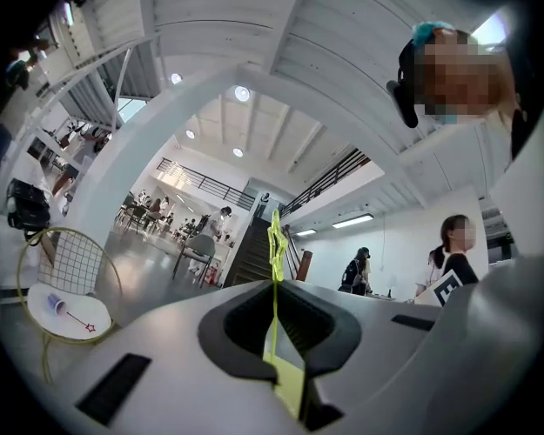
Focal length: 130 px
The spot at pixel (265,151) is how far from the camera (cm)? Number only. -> 668.8
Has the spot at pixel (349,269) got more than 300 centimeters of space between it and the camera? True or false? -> false
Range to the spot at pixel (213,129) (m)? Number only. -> 5.894
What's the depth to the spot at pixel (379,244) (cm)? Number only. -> 231.2
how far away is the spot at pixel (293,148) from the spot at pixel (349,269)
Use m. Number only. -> 5.859
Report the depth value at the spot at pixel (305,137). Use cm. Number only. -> 514.8
